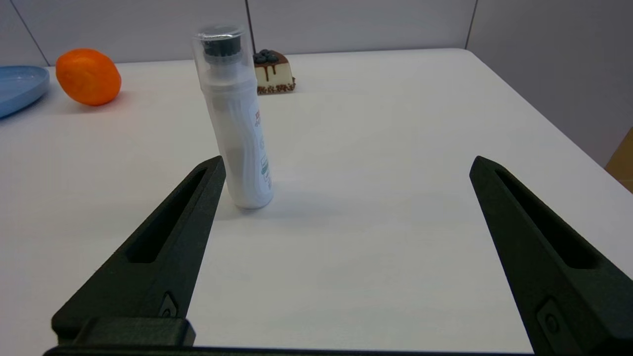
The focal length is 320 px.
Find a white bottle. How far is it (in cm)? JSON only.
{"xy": [237, 118], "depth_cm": 24.5}
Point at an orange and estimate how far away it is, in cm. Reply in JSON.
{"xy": [88, 76], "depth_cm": 44.7}
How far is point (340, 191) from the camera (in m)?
0.322
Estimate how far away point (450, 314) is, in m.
0.223
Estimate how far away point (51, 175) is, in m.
0.365
